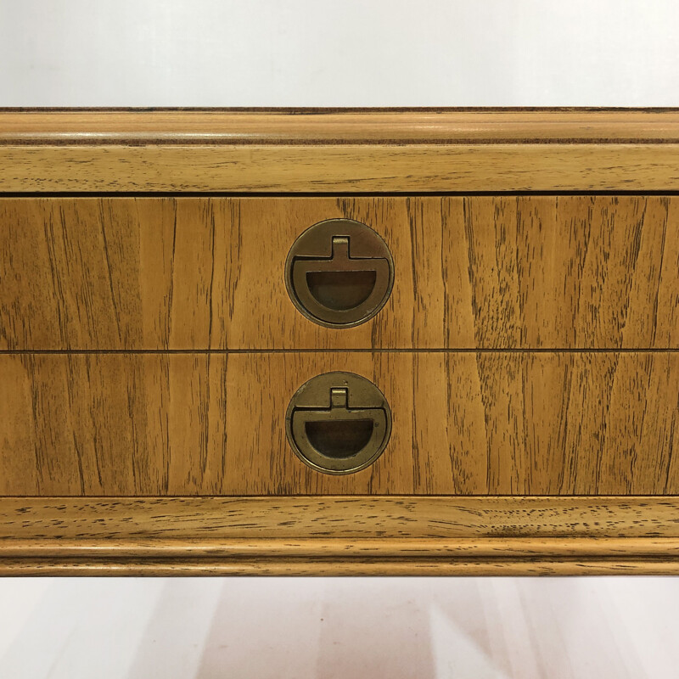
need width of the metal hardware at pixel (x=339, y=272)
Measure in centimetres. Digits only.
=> 6.2
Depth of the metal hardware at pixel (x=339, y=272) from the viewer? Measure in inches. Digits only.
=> 20.8
